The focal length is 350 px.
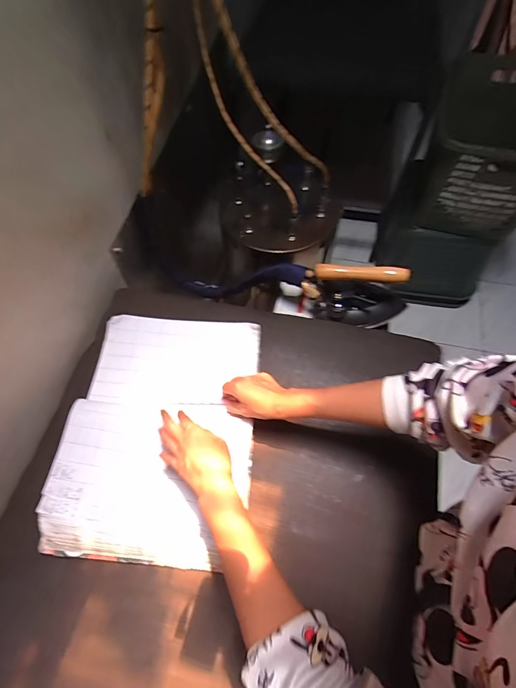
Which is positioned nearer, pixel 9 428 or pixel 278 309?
pixel 9 428

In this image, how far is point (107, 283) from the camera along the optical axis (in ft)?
2.435

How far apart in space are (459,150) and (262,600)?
124.6 cm

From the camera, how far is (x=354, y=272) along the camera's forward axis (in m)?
0.698

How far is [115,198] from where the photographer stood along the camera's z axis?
721 mm

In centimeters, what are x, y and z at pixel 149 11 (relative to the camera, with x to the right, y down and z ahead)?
(-16.8, -49.7, 55.1)

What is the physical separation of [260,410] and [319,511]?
195 millimetres

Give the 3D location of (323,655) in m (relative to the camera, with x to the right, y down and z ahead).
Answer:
(0.050, 0.246, 0.258)

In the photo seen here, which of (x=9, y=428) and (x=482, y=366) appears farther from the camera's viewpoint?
(x=9, y=428)

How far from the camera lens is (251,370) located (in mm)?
660

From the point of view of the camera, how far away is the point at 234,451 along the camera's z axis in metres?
0.583

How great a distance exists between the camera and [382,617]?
1.556 feet

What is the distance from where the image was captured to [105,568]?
0.485 metres

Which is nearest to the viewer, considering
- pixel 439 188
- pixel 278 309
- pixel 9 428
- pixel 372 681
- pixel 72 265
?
pixel 372 681

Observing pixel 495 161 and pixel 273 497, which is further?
pixel 495 161

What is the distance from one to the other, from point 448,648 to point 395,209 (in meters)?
1.478

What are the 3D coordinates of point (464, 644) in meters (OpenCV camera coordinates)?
(0.170, 0.252, 0.281)

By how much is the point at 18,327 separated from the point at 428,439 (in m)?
0.625

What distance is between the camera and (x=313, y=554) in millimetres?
519

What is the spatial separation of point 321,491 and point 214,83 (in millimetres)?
1110

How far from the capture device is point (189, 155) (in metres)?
1.087

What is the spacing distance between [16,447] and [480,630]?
63.4 cm

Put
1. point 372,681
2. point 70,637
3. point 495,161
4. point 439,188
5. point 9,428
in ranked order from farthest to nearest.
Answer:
point 439,188 > point 495,161 > point 9,428 > point 70,637 > point 372,681
